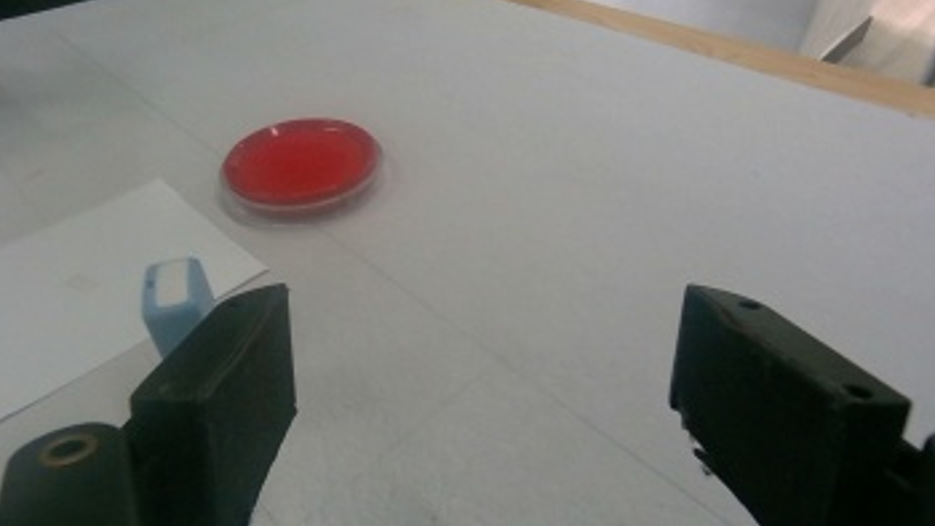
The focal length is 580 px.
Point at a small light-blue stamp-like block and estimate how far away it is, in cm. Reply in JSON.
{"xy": [174, 284], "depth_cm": 15.2}
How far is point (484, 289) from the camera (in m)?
0.235
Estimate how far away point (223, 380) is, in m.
0.071
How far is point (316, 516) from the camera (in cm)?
16.8
